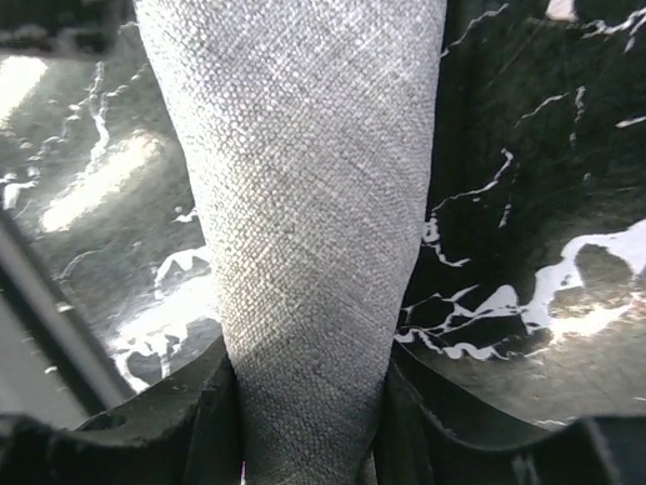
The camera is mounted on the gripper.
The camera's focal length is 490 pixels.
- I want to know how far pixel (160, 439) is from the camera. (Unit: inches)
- About 2.3 in.
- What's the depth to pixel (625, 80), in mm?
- About 104 mm.
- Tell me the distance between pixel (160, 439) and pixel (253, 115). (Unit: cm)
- About 5.3 cm.
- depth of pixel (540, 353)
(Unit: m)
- About 0.132 m.
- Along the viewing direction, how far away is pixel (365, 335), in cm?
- About 9.8 cm.
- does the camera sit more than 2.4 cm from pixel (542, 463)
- Yes.
